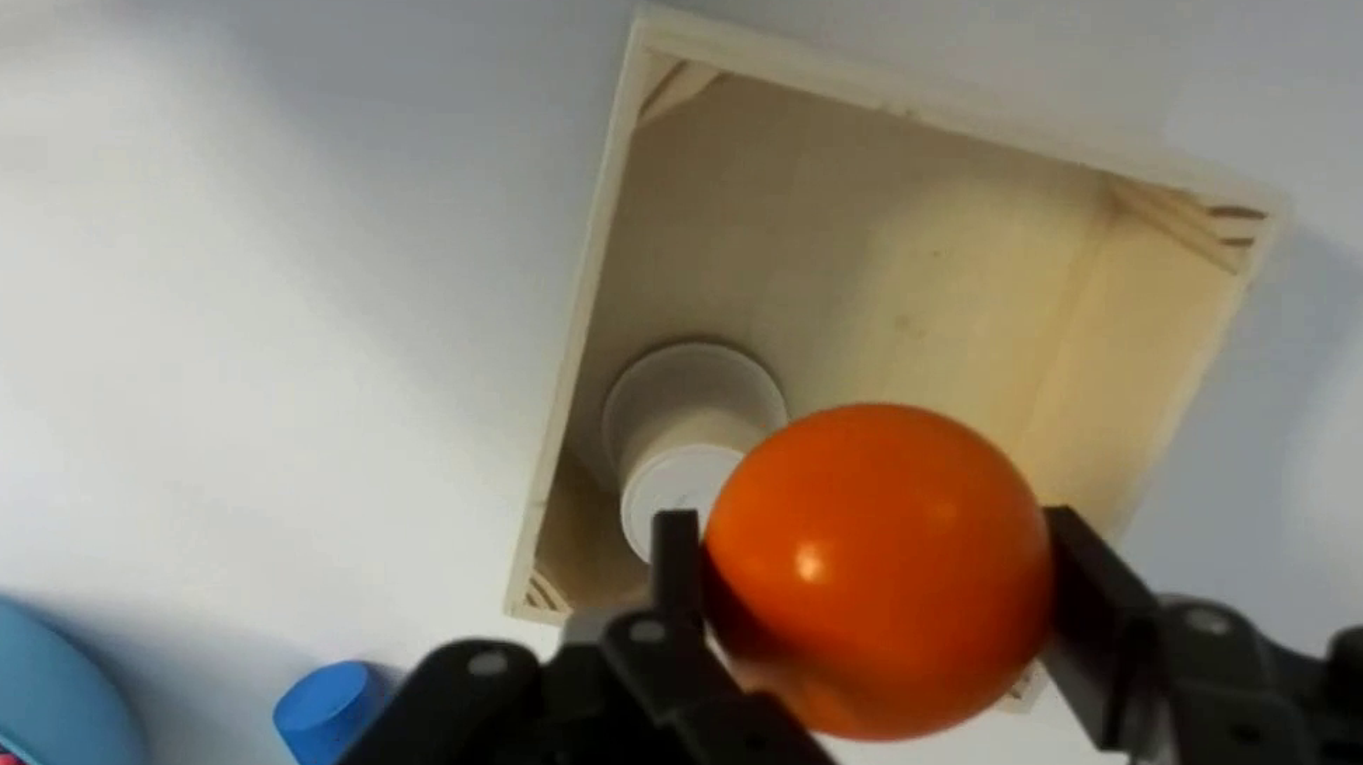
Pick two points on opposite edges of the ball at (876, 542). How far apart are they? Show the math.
Actual size ≈ 4.7 cm
Edge pixels: (863, 404), (896, 740)
Size in pixels = √((896 − 863)² + (740 − 404)²) = 338 px
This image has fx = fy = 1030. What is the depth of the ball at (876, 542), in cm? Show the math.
Depth = focal length × actual size ÷ size in pixels = 1030 × 4.7 ÷ 338 = 14.3 cm
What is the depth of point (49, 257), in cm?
25.5
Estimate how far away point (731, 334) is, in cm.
26.4
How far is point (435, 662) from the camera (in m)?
0.117
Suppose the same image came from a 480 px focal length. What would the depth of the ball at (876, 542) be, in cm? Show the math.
Depth = focal length × actual size ÷ size in pixels = 480 × 4.7 ÷ 338 = 6.7 cm
